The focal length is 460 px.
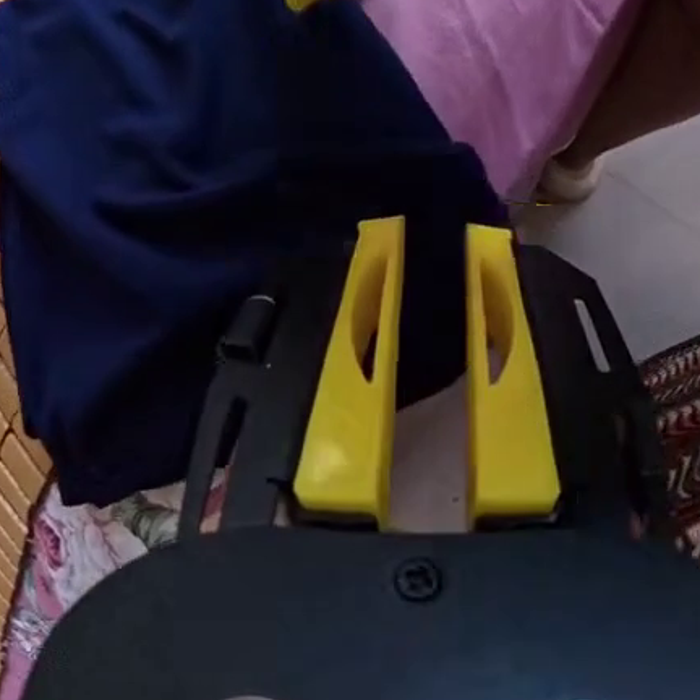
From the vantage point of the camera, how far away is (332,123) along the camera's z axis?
0.19m

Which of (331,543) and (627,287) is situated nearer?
(331,543)

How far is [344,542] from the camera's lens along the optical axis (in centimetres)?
6.0

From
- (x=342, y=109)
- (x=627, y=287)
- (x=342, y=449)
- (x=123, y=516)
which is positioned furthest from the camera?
(x=627, y=287)

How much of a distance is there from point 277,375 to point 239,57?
0.19 metres

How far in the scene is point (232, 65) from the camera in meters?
0.20

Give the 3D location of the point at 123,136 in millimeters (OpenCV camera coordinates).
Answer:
(-121, -100, 205)

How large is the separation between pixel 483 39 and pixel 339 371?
0.21 m

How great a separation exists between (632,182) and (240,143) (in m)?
0.76

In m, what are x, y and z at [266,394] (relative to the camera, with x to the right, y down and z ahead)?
(-0.015, 0.008, 0.083)

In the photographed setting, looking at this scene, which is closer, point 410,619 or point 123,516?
point 410,619

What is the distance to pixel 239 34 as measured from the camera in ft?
0.65

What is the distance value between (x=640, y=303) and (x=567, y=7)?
634 mm

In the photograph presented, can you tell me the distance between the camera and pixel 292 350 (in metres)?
0.09

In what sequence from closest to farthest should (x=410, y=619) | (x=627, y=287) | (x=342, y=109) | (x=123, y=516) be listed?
(x=410, y=619) < (x=342, y=109) < (x=123, y=516) < (x=627, y=287)

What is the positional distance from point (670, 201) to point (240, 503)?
87.8cm

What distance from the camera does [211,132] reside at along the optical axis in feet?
0.67

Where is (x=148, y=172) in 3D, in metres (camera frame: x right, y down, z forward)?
(-0.102, -0.080, 0.204)

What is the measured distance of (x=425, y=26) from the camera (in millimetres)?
194

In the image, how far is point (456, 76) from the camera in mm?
200

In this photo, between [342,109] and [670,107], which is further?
[670,107]

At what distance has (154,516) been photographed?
253 millimetres

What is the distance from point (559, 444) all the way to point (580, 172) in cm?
72.0
